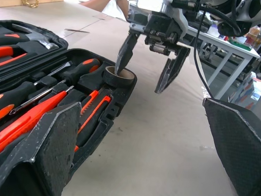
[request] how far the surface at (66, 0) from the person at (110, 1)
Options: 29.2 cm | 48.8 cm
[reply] 29.2 cm
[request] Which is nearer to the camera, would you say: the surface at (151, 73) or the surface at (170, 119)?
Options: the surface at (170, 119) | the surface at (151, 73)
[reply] the surface at (170, 119)
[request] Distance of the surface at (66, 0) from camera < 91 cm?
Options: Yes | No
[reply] Yes
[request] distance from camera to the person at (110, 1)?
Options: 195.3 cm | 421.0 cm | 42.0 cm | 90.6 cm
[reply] 90.6 cm
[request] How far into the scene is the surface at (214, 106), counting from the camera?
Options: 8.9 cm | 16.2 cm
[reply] 8.9 cm
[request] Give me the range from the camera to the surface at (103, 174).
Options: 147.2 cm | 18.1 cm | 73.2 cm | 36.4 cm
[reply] 18.1 cm
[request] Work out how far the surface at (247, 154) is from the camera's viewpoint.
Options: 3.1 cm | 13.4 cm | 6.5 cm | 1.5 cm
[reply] 6.5 cm
